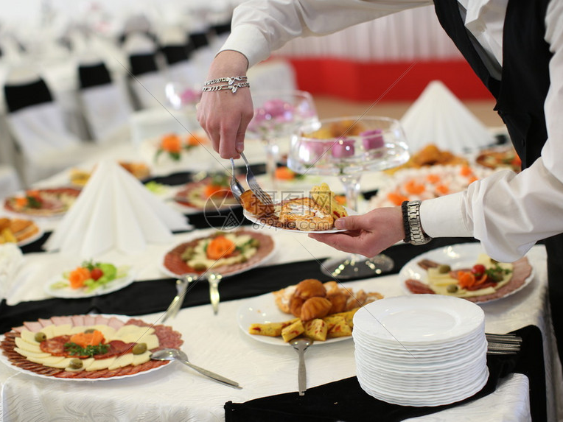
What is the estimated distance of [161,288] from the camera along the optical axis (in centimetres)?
188

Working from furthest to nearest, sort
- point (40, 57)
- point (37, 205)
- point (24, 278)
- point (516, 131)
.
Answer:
point (40, 57) > point (37, 205) > point (24, 278) > point (516, 131)

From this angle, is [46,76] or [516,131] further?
[46,76]

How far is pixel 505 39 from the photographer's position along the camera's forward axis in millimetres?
1215

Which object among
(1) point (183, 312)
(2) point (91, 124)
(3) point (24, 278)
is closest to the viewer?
(1) point (183, 312)

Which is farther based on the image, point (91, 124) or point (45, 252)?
point (91, 124)

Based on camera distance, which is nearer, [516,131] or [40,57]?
[516,131]

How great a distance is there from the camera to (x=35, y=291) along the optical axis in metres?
1.93

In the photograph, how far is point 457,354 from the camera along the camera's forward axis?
3.78ft

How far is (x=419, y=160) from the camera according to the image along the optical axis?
270cm

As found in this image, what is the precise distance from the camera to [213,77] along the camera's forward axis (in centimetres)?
150

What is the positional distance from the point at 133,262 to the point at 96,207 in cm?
28

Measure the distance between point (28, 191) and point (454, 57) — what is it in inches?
257

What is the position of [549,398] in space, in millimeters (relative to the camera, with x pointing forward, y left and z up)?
(1555, -640, -448)

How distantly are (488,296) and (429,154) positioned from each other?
1.23 meters

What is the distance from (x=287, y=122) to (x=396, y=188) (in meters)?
0.52

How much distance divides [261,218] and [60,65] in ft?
22.9

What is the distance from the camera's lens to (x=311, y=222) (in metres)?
1.37

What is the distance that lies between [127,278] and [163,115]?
2.44 m

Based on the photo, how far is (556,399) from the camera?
1.68 metres

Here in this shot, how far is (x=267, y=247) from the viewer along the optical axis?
2.06 m

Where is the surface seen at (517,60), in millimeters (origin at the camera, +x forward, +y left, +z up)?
(1224, -445, 283)

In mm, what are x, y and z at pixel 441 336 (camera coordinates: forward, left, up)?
(1145, -282, -221)
